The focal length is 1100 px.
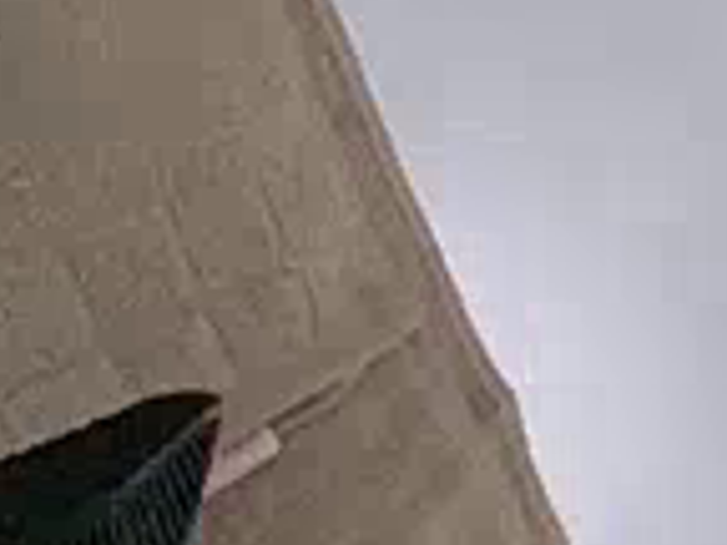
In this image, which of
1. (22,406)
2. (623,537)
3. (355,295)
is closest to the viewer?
(22,406)

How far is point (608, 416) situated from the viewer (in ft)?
1.421

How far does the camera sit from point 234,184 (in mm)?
335

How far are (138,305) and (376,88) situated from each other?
0.109 m

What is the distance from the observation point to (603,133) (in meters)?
0.435

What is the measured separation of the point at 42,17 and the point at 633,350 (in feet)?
0.837

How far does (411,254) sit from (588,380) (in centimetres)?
10.4

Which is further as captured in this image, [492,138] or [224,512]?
[492,138]

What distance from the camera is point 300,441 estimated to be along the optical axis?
34.5 cm

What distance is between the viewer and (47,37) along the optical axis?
1.005ft

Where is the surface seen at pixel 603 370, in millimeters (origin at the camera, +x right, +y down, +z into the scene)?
(95, 40, 431)

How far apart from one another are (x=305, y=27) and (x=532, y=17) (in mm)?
105

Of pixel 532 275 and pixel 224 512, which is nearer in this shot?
pixel 224 512

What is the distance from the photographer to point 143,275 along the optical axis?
1.045 feet

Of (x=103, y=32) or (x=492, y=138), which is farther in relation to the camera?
(x=492, y=138)

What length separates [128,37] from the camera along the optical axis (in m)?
0.318

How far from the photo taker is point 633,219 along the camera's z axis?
445 mm

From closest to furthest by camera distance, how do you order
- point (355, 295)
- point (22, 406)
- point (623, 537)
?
point (22, 406) < point (355, 295) < point (623, 537)

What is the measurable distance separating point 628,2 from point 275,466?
242 mm

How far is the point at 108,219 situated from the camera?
0.313m

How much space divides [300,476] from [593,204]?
0.164 metres

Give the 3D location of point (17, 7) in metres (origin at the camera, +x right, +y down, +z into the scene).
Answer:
(-0.086, -0.069, 0.303)

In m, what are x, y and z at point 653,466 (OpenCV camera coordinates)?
(0.120, 0.081, 0.448)
